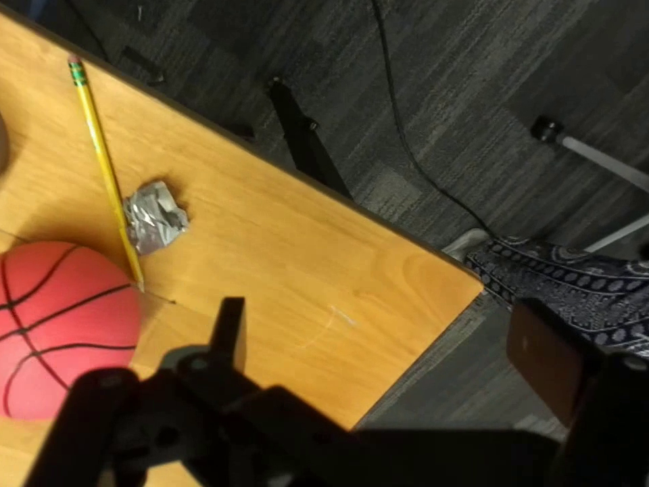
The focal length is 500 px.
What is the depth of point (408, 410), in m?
1.988
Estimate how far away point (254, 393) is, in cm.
9.8
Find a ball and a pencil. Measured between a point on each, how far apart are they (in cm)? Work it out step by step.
Ball: at (43, 332), depth ≈ 30.8 cm
Pencil: at (104, 162), depth ≈ 33.7 cm
Difference across the image ≈ 11.4 cm
Depth difference = 33.7 - 30.8 = 2.9 cm
Straight-line distance = sqrt(difference across the image^2 + depth difference^2) = sqrt(11.4^2 + 2.9^2) = 11.8 cm
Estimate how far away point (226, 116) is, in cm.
136.3
